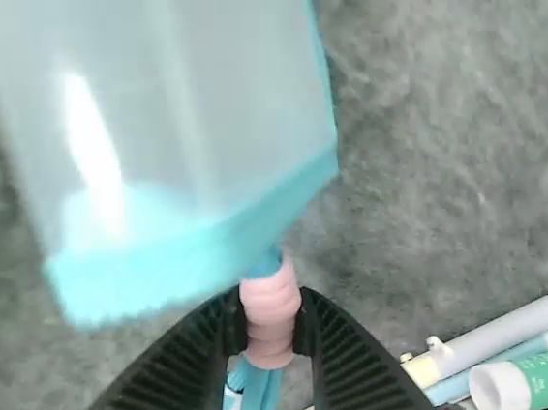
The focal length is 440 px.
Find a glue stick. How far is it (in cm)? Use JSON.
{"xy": [543, 378], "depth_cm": 16.8}
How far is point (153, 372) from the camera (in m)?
0.094
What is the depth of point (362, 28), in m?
0.172
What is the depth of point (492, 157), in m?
0.181
